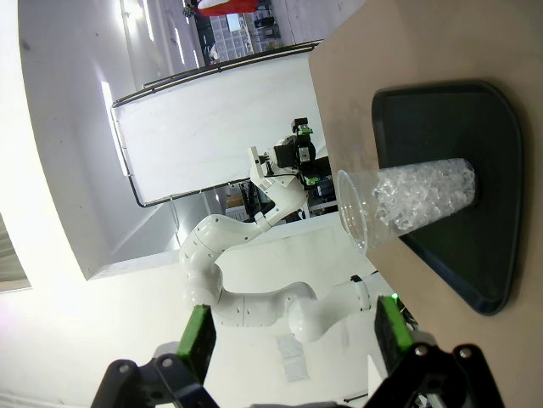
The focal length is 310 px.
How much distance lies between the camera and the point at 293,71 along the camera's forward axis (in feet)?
7.379

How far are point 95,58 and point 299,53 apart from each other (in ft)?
7.684

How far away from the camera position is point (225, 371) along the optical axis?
232.1 centimetres

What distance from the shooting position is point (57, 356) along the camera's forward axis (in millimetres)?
2256

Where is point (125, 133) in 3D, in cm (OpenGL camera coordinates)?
(-126.3, 69.2, -236.0)

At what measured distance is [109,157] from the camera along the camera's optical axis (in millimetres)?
2930

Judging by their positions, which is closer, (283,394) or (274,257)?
(274,257)

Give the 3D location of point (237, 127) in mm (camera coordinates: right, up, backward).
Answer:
(-278, 685, -2343)

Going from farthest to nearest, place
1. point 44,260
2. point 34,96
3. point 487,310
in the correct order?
1. point 44,260
2. point 34,96
3. point 487,310

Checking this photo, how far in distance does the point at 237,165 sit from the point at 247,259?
0.850 m

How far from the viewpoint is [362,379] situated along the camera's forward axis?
2.408 meters

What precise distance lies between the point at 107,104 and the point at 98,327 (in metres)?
2.398

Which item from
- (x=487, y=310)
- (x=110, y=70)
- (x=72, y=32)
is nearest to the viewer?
(x=487, y=310)

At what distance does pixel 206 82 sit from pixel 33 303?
2.541 meters

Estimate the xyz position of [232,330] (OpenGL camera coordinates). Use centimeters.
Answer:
(-30.1, -89.2, -220.8)

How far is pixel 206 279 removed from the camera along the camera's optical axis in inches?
33.08

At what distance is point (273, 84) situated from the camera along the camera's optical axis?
2.267 meters

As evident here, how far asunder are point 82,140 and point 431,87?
2.971 m

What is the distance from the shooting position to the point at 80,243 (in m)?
2.189

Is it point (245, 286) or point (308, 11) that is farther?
point (308, 11)

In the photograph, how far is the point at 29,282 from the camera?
221.8 centimetres

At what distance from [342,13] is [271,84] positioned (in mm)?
1090

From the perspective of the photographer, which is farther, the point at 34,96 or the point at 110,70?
the point at 110,70
